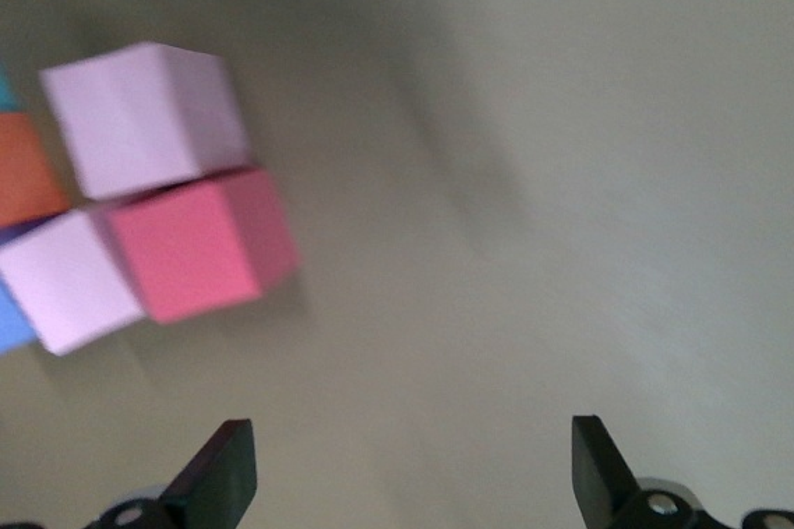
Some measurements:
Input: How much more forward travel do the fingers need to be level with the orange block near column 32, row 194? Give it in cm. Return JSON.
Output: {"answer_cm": 15.0}
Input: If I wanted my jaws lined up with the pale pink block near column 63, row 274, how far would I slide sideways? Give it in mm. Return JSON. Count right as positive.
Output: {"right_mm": -180}
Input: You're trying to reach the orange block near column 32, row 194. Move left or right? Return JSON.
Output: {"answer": "left"}
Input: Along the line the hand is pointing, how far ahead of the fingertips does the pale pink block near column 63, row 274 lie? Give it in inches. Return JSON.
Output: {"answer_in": 4.2}
